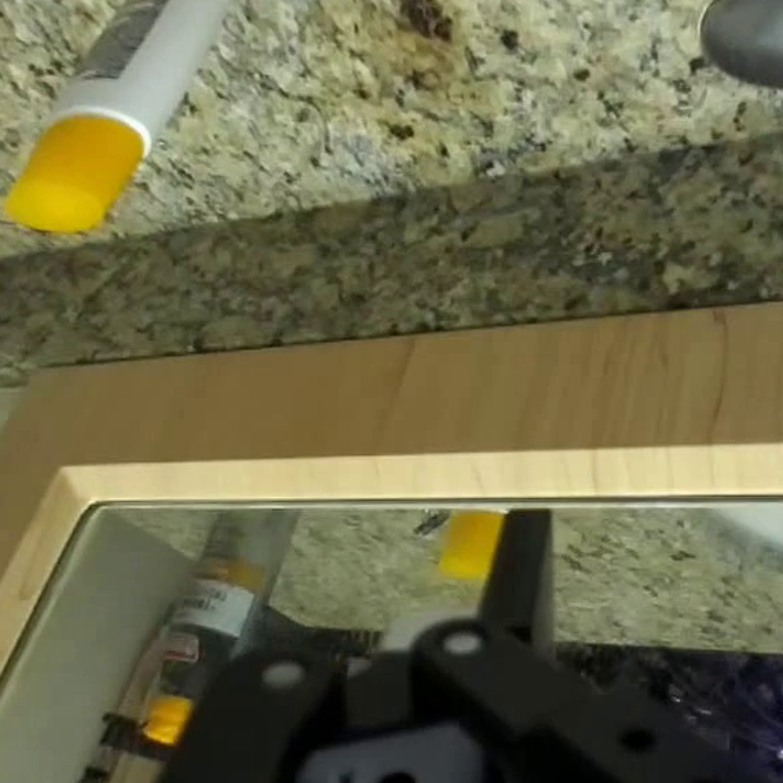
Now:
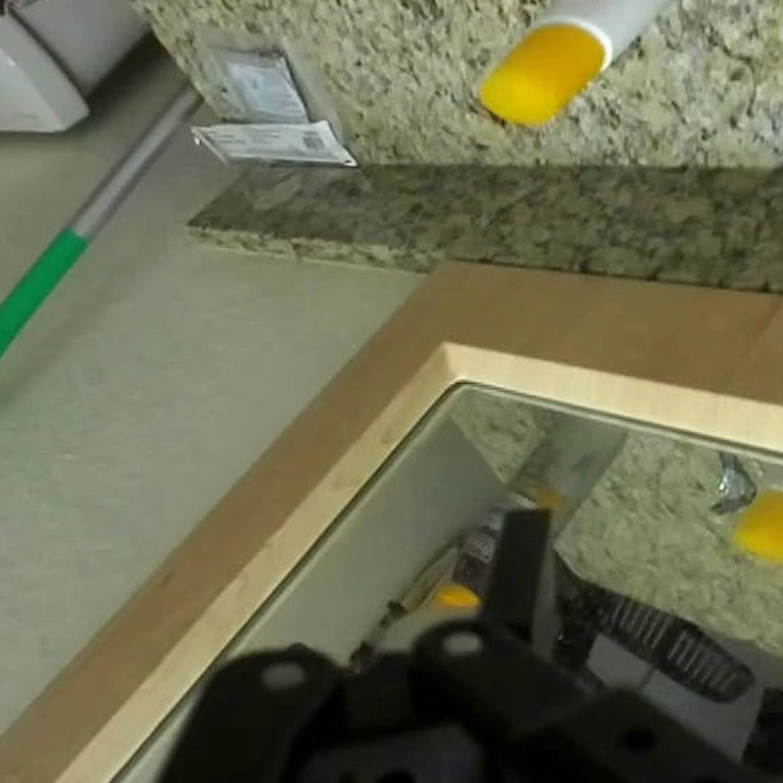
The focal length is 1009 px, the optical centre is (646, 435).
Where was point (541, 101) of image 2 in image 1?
[82, 204]
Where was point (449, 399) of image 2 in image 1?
[88, 525]
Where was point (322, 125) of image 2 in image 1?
out of view
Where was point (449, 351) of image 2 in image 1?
[70, 475]
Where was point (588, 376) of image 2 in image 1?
[233, 467]
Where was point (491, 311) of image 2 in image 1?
[106, 418]
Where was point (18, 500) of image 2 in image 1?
out of view
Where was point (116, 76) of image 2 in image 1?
out of view
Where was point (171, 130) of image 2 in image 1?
out of view
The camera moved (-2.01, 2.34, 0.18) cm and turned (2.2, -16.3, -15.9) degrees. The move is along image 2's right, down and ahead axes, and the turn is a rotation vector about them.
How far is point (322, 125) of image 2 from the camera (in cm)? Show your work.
In image 1: out of view, so can't triangulate
Depth by eye ≈ 65.6 cm
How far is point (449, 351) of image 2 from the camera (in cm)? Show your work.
In image 1: (70, 475)
Lens distortion: small
With the camera's turn undone = (70, 475) rotated by (-2.2, 16.3, 15.9) degrees = (407, 402)
Disparity in y = 402 - 351 = 51 px
Pixels from centre = 402 - 435 = -33 px
Depth = (focal length * move down - pixels from centre * move ahead) / disparity = (1009 * 2.34 - (-33) * 0.18) / 51 = (2361.06 - (-5.94)) / 51 = 2367 / 51 = 46.4 cm
